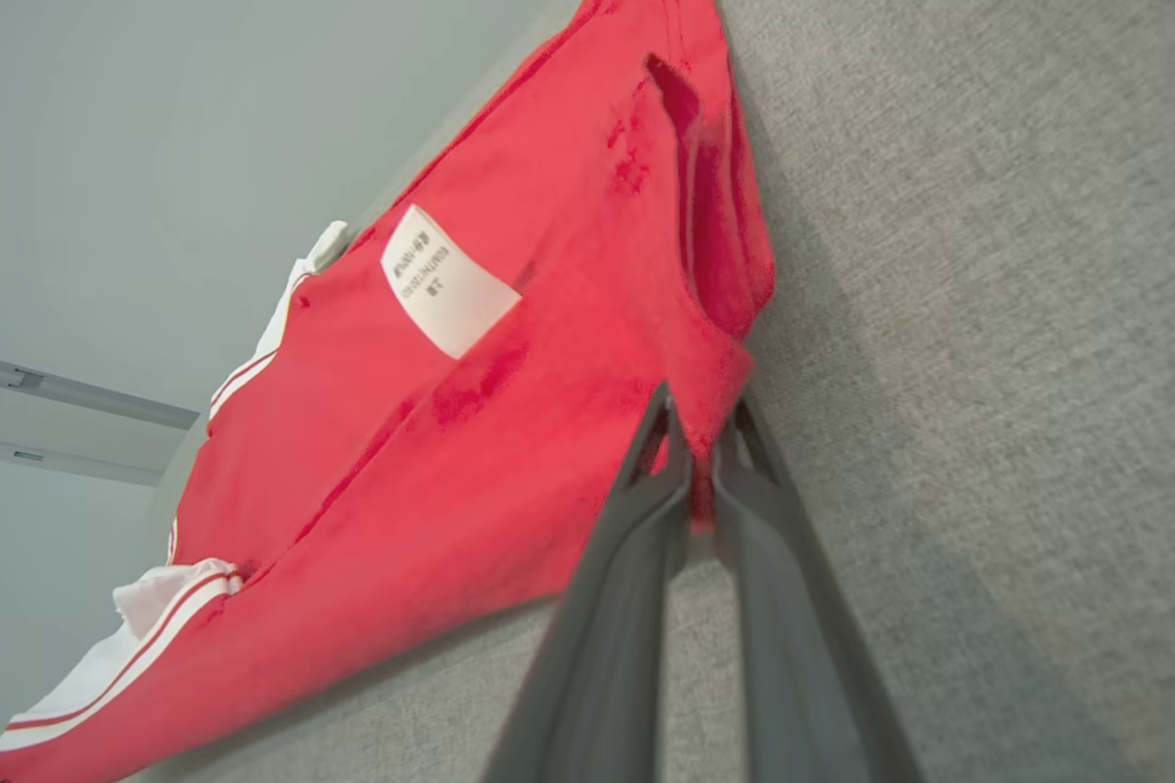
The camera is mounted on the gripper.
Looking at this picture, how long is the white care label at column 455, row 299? approximately 31 mm
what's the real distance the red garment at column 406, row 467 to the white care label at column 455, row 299 approximately 65 mm
